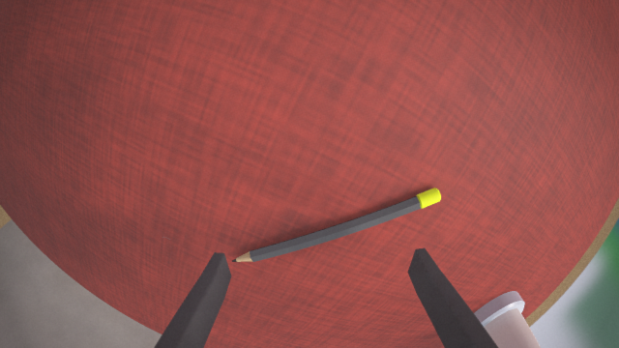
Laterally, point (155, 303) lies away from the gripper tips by 17 cm to the left.
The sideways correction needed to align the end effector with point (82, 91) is 16 cm to the left.
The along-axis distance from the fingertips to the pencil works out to 3 cm.
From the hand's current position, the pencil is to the right.
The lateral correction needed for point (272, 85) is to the left.
